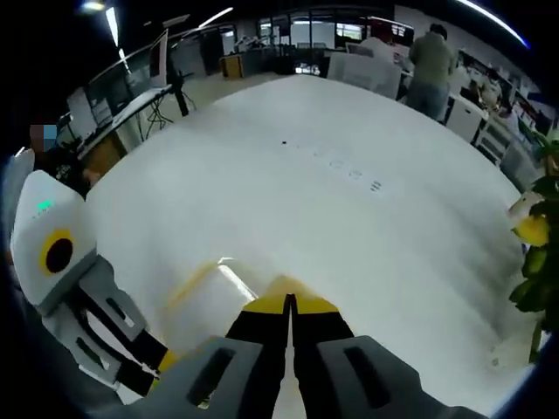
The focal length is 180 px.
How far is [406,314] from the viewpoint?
16.8 centimetres

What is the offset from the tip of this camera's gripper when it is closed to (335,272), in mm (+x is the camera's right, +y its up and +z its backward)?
(48, -18, -84)

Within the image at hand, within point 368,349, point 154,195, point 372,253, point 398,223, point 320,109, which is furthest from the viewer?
point 320,109

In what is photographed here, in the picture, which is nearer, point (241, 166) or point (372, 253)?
point (372, 253)

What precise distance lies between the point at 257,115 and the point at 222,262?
431 mm

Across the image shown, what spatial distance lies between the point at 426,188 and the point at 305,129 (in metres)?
0.303

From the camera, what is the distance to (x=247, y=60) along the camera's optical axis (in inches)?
137.94

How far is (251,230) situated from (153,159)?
405 mm

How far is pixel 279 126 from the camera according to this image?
431 millimetres

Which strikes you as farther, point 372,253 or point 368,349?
point 372,253

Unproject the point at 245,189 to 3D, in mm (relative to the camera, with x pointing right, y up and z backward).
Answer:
(-69, 38, -302)

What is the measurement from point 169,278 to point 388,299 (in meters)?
0.292

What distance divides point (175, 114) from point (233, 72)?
260.6cm

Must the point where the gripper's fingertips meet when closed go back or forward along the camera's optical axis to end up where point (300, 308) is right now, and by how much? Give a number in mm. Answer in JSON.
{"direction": "back", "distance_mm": 40}

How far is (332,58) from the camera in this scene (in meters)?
0.840

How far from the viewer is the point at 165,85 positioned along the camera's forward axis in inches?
17.36

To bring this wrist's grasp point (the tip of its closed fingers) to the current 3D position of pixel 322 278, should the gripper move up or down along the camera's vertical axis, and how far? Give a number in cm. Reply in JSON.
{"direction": "down", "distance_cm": 2.4}

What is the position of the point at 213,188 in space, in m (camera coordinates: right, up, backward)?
(-0.131, 0.042, -0.308)

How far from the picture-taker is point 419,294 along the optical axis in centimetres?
17.9

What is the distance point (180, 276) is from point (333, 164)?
31.5cm

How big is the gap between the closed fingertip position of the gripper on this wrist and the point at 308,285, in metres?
0.085

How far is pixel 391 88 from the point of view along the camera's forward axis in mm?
782

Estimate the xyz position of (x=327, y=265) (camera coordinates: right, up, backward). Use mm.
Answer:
(50, -66, -218)

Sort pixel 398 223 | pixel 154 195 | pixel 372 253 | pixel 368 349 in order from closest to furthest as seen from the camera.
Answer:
1. pixel 368 349
2. pixel 372 253
3. pixel 398 223
4. pixel 154 195

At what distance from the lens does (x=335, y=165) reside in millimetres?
327

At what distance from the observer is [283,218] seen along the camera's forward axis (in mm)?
264

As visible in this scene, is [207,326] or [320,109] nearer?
[207,326]
